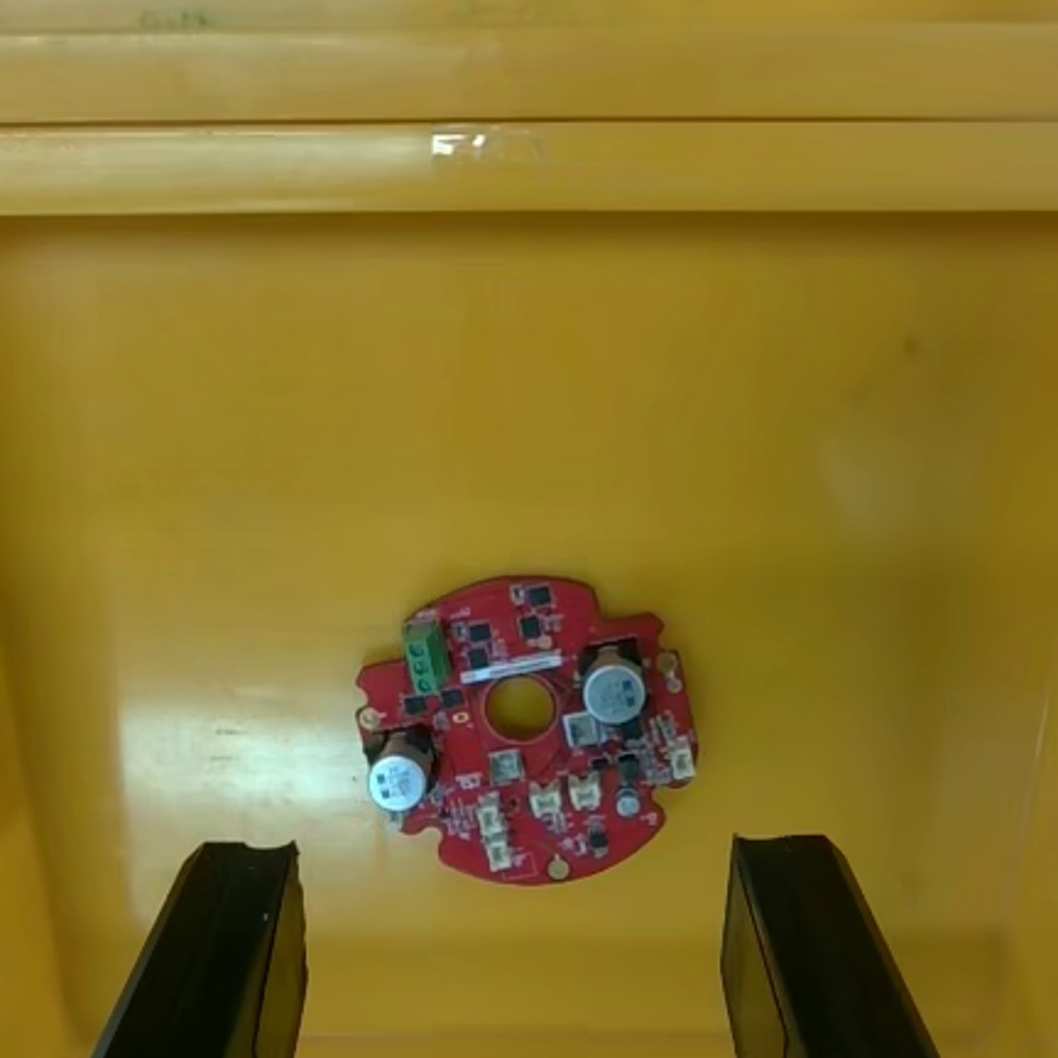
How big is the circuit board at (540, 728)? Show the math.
Actual size: about 8.7 cm
Edges: (369, 759), (687, 702)
Apparent size = sqrt((687 - 369)^2 + (759 - 702)^2) = 323 px
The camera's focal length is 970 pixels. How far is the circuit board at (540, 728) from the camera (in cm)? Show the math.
Distance = focal length * actual size / apparent size = 970 * 8.7 / 323 = 26.1 cm
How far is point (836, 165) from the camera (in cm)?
16.7
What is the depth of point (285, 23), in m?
0.221
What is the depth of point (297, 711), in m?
0.276
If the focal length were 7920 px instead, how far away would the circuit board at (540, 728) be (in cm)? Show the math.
Distance = focal length * actual size / apparent size = 7920 * 8.7 / 323 = 213.3 cm
